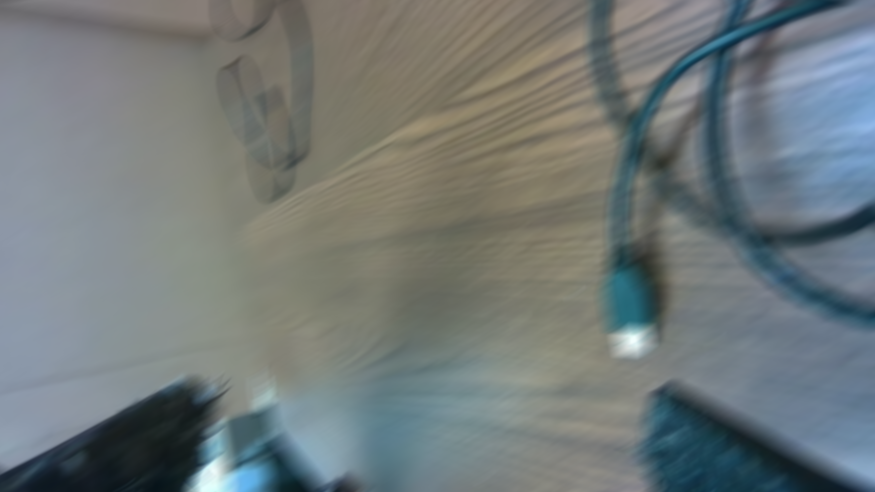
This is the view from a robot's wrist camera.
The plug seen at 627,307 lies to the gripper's right.
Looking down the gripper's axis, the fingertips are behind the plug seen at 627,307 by 7.5 centimetres.
